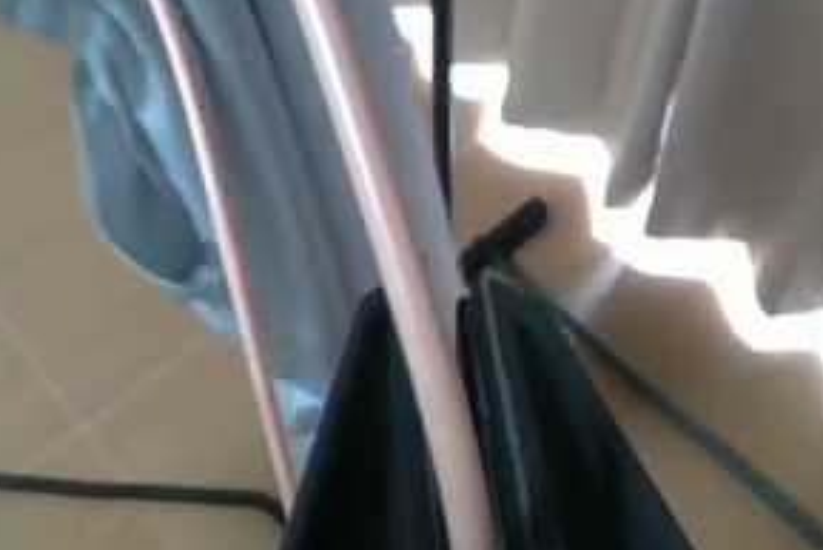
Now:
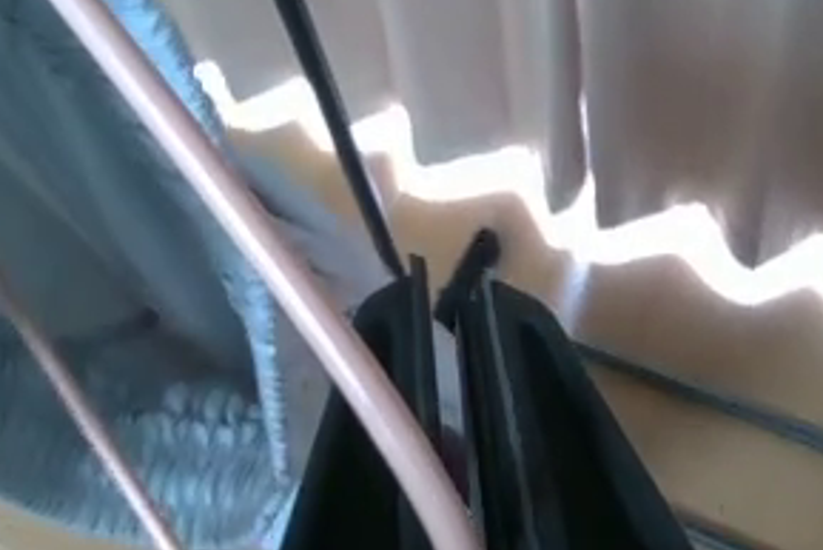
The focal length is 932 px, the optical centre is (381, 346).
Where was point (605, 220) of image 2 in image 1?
[652, 229]
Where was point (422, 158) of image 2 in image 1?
[508, 116]
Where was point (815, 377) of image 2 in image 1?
[785, 435]
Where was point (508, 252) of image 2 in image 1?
[553, 229]
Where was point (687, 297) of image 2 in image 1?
[702, 322]
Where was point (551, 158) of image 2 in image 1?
[623, 156]
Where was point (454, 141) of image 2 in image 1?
[541, 112]
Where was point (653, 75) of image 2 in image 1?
[742, 97]
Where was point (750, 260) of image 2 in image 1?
[771, 309]
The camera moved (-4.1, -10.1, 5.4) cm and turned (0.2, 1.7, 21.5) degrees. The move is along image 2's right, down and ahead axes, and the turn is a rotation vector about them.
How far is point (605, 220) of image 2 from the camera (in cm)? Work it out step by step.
Same point in image 1: (652, 229)
Lens distortion: small
With the camera's turn undone = (652, 229) rotated by (-0.2, -1.7, -21.5) degrees = (562, 148)
Parallax in y = 148 - 220 = -72 px
Pixels from centre = 148 - 346 = -198 px
Depth = (focal length · move down - pixels from centre · move ahead) / parallax = (932 · (-10.1) - (-198) · 5.4) / (-72) = (-9413.2 - (-1069.2)) / (-72) = -8344 / (-72) = 115.9 cm
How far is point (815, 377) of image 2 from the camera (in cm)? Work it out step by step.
Same point in image 1: (785, 435)
Lens distortion: small
With the camera's turn undone = (785, 435) rotated by (-0.2, -1.7, -21.5) degrees = (758, 290)
Parallax in y = 290 - 377 = -87 px
Pixels from centre = 290 - 346 = -56 px
Depth = (focal length · move down - pixels from centre · move ahead) / parallax = (932 · (-10.1) - (-56) · 5.4) / (-87) = (-9413.2 - (-302.4)) / (-87) = -9110.8 / (-87) = 104.7 cm
